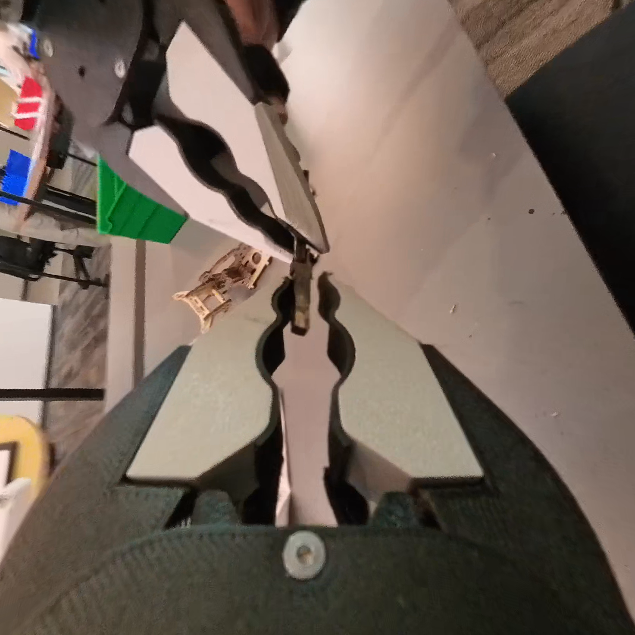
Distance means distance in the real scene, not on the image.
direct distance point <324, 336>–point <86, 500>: 9.9in
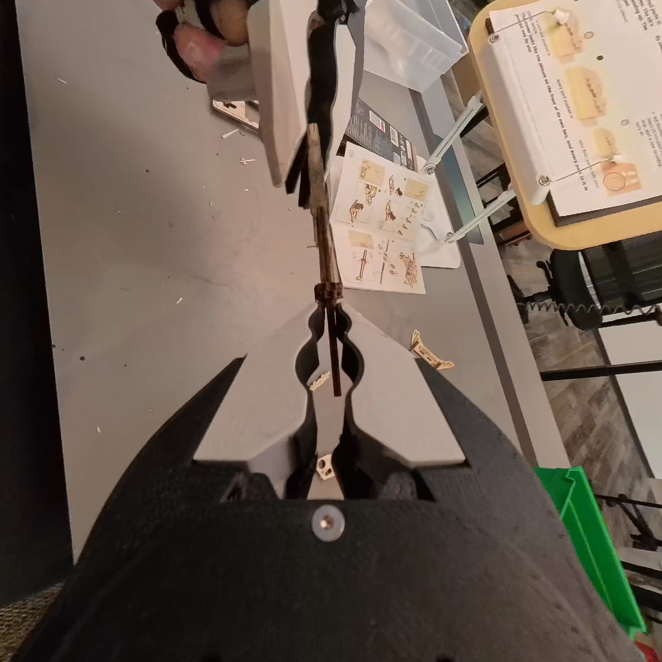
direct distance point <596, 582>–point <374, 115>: 28.4in
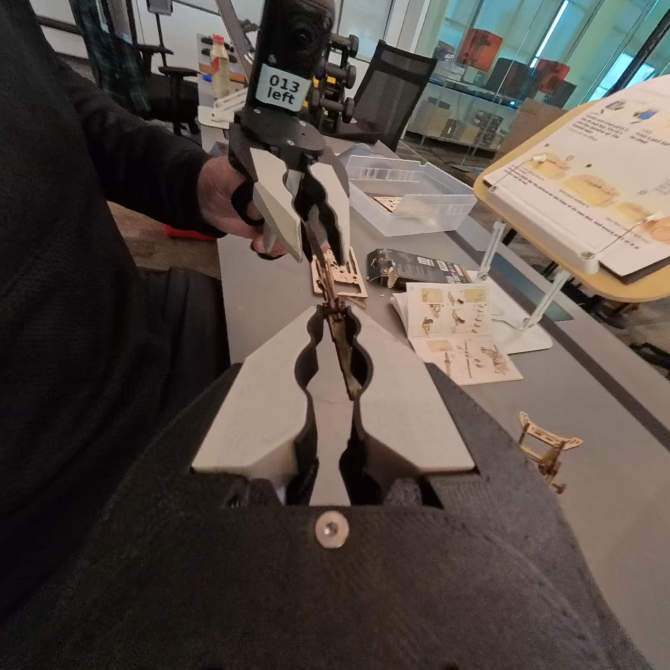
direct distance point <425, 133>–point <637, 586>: 228.1in
